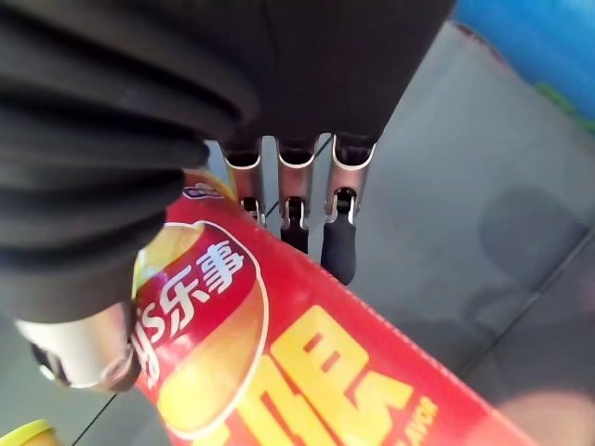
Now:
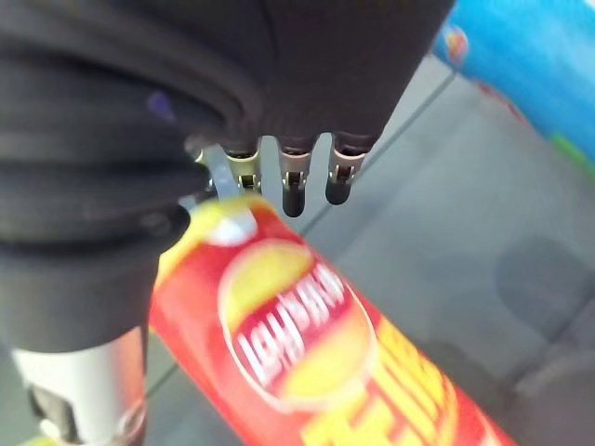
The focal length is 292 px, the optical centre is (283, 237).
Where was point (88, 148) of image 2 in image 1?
on the gripper
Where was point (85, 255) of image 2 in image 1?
on the gripper
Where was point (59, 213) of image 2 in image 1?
on the gripper
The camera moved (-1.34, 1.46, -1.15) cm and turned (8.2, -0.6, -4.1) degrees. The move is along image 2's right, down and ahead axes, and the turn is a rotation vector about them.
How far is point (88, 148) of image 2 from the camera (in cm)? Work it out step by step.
In image 1: it moves with the camera, so can't triangulate
Estimated depth ≈ 4.5 cm
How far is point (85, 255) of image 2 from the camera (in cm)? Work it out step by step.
In image 1: it moves with the camera, so can't triangulate
Estimated depth ≈ 5.4 cm
